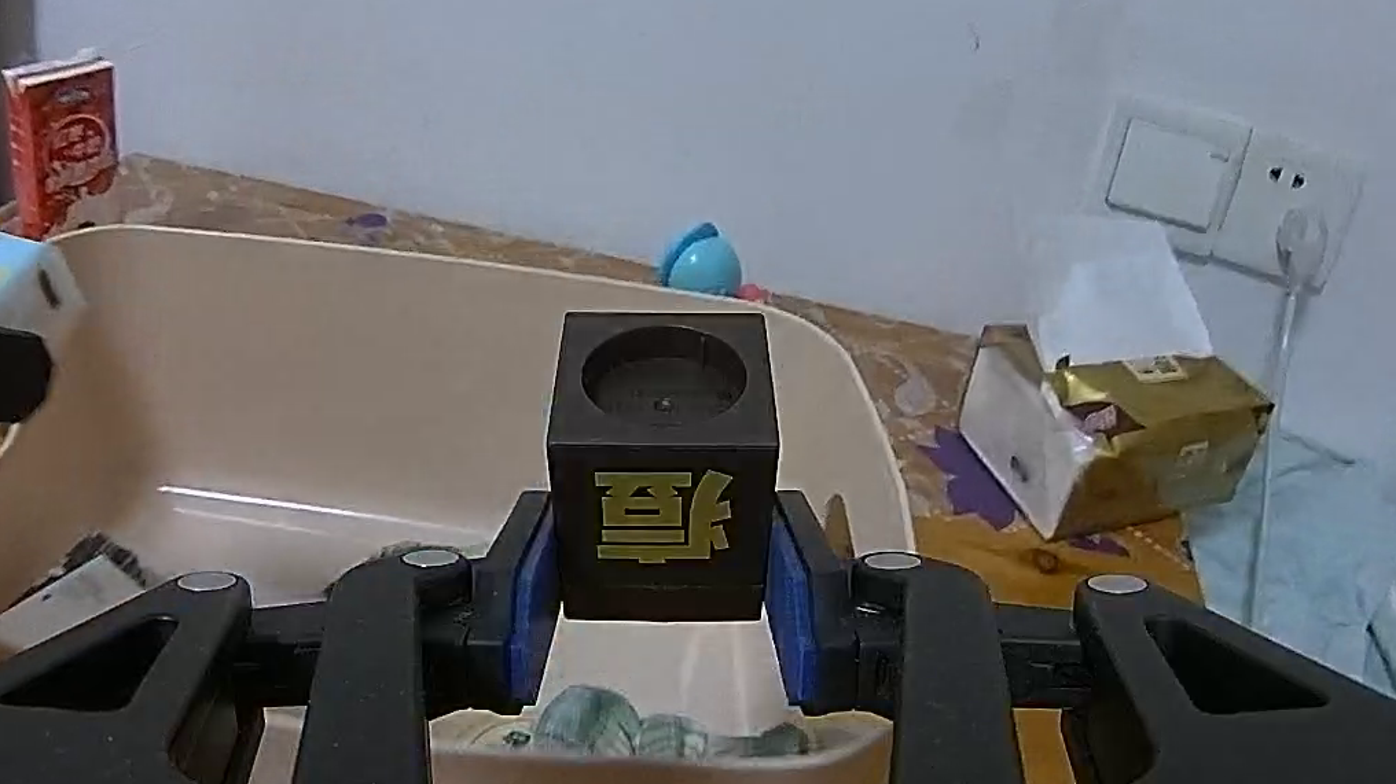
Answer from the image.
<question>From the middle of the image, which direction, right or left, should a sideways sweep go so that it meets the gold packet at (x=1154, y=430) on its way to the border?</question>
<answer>right</answer>
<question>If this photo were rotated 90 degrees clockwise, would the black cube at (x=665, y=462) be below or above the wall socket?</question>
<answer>above</answer>
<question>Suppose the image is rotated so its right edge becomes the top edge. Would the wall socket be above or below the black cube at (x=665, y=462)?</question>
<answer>above</answer>
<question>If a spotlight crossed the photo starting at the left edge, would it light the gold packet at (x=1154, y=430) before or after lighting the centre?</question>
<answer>after</answer>
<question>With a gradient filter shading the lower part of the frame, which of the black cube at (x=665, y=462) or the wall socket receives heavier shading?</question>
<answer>the black cube</answer>
